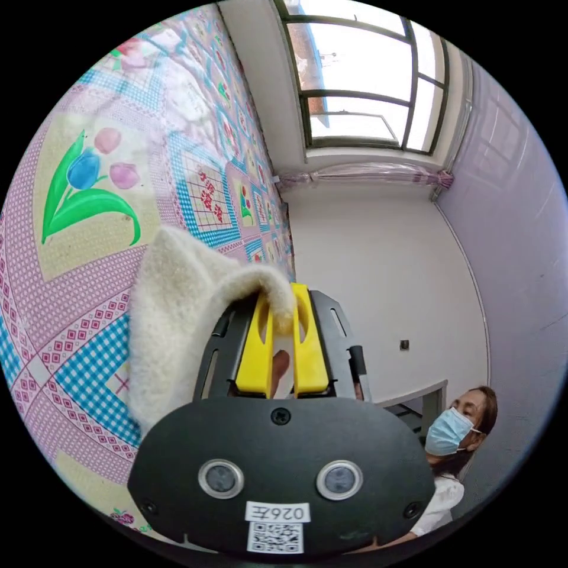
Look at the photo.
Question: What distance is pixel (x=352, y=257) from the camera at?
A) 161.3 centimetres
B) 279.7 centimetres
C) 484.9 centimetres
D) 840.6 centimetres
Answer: A) 161.3 centimetres

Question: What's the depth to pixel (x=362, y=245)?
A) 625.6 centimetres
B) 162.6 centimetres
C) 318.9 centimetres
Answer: B) 162.6 centimetres

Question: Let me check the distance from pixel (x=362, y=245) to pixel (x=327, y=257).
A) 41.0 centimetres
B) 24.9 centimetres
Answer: A) 41.0 centimetres

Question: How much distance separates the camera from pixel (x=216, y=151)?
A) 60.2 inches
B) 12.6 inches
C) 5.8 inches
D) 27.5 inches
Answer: B) 12.6 inches

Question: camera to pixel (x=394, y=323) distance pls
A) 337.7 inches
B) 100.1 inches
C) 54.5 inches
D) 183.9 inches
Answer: C) 54.5 inches

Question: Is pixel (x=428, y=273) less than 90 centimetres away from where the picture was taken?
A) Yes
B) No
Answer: B) No

